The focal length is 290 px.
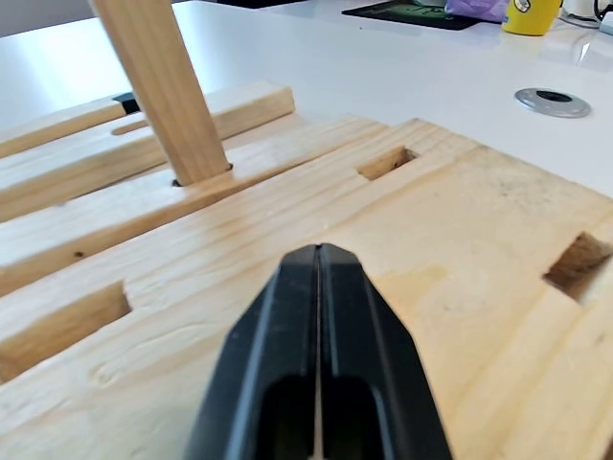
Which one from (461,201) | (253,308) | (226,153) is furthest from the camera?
(226,153)

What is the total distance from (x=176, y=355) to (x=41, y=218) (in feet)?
0.33

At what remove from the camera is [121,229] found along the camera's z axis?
0.12m

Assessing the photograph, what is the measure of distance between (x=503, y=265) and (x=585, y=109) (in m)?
0.23

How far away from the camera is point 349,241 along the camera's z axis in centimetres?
11.1

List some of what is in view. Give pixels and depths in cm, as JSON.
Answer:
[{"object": "upright crossbar", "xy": [158, 86], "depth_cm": 11.8}, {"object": "seat board", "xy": [460, 249], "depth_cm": 10.6}]

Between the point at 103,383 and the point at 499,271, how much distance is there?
0.411ft

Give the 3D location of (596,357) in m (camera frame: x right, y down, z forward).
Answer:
(0.080, 0.032, 0.080)

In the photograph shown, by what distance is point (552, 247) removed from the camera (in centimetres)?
10.4

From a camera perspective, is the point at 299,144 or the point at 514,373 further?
the point at 299,144

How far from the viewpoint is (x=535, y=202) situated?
0.393ft

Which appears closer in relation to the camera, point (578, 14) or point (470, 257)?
point (470, 257)

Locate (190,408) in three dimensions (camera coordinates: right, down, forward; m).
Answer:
(-0.030, 0.041, 0.072)

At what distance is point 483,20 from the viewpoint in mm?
497

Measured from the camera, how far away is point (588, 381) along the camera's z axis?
77 millimetres

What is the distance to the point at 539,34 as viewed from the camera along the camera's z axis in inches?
17.29

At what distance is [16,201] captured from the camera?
150 mm

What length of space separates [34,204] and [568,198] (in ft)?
0.85
